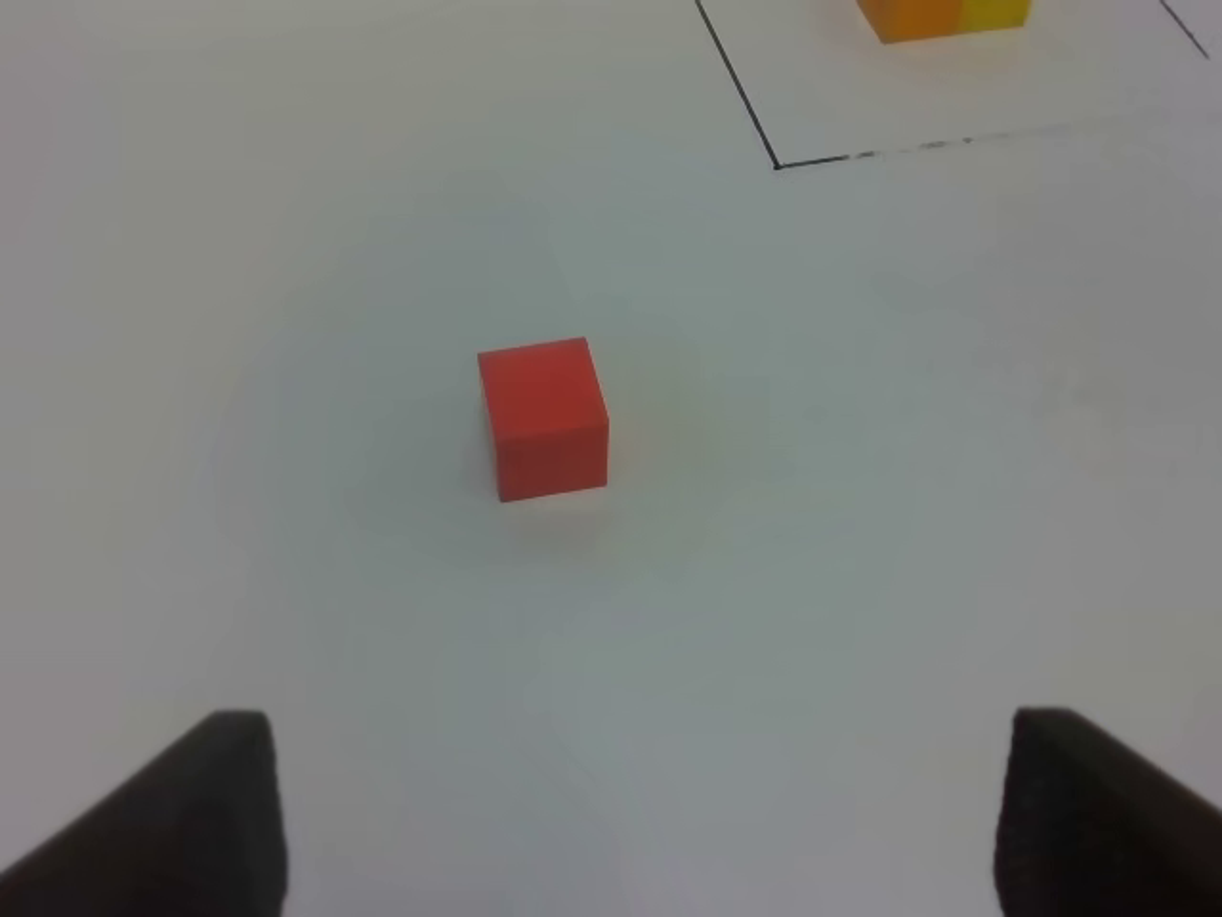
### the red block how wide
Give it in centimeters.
3.9 cm

